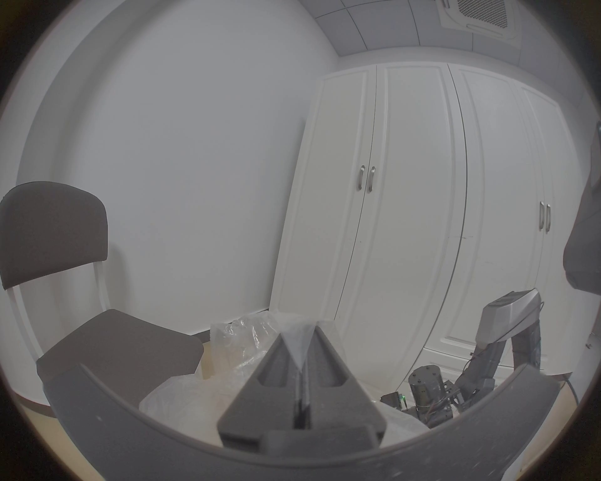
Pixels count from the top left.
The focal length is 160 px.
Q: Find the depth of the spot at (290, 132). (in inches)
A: That's 39.6 inches.
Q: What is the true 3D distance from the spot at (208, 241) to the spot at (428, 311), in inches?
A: That's roughly 39.8 inches.
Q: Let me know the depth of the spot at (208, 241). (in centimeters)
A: 74.4 centimeters from the camera.
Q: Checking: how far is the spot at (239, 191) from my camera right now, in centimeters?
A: The camera is 82.5 centimeters from the spot at (239, 191).
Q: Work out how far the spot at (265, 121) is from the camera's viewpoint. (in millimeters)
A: 821 millimeters.
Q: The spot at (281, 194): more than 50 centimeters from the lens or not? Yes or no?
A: yes
